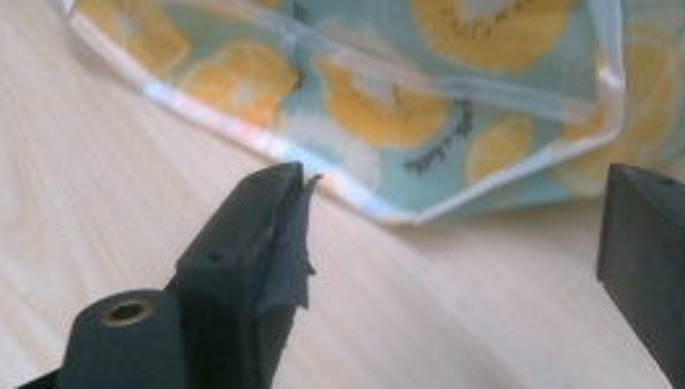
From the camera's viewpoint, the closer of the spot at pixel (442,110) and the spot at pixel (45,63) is the spot at pixel (442,110).
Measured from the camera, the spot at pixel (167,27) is 19.8 cm away.
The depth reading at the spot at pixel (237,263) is 7.0 cm.
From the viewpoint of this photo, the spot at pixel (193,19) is 19.3 cm away.
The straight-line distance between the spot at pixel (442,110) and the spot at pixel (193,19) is 9.1 cm.
